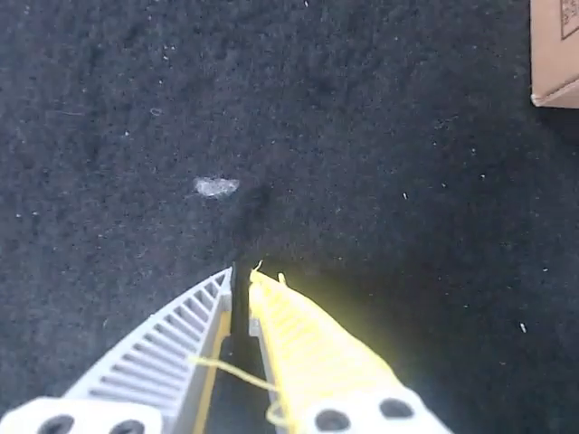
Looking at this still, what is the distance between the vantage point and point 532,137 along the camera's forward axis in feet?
0.486

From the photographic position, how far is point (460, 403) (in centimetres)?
13.3

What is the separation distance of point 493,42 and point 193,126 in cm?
11.3

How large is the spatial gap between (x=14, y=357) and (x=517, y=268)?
17.2cm

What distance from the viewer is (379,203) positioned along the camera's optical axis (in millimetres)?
144

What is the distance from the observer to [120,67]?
14.6 centimetres

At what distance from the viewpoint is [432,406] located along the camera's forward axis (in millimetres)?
133

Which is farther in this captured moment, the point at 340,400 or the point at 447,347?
the point at 447,347

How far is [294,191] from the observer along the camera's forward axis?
145mm

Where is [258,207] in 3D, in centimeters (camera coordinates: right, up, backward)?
(-0.7, 0.2, -14.4)

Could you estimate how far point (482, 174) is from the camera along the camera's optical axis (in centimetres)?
14.7

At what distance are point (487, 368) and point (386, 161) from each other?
0.077 metres

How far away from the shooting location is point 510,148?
14.8 centimetres

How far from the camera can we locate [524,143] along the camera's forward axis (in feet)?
0.485

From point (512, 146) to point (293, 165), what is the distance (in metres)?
0.079

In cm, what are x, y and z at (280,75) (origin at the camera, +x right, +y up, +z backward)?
(0.1, 4.9, -14.7)

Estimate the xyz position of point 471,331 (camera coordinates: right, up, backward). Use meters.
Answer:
(0.066, -0.041, -0.142)

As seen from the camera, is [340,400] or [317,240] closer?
[340,400]

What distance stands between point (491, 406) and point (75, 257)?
0.147 metres

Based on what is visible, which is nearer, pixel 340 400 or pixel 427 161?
pixel 340 400

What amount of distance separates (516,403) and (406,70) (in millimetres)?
122
